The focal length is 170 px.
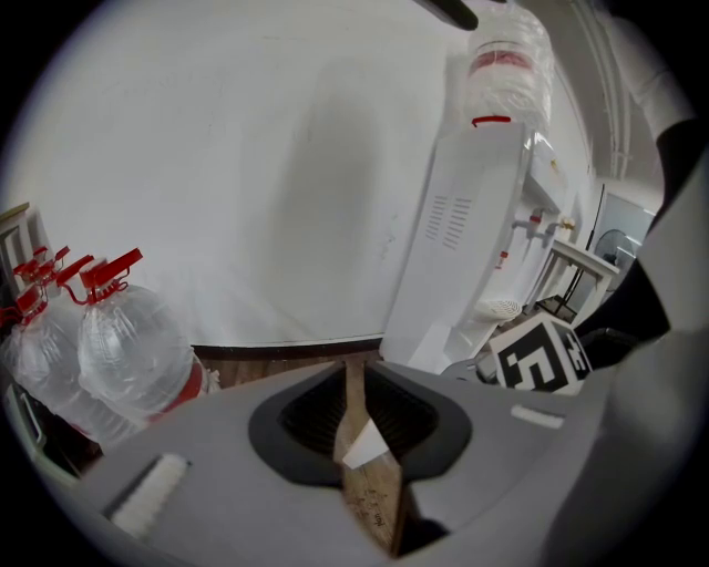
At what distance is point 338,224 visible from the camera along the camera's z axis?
1.403 feet

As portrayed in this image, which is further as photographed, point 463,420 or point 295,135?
point 295,135

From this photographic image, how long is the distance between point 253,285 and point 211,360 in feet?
1.314

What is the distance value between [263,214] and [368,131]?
0.329m

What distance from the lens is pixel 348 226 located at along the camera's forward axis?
0.438 m

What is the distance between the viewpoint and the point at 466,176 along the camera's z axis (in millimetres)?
292

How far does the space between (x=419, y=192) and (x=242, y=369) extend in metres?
0.852

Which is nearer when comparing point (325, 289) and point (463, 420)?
point (463, 420)

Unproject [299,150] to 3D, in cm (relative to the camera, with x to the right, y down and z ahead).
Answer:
(-12.9, -30.2, 31.1)

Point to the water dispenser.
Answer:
(465,244)

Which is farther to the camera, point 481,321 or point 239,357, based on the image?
point 239,357

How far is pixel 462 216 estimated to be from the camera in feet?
1.038

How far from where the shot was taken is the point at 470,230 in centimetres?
29.9

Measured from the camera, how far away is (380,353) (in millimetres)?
702

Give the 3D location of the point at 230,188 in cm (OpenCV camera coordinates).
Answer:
(-29.1, -21.8, 30.4)

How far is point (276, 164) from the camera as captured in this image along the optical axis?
313 mm

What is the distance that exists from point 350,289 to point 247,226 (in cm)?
34.7

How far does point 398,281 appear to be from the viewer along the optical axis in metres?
0.578
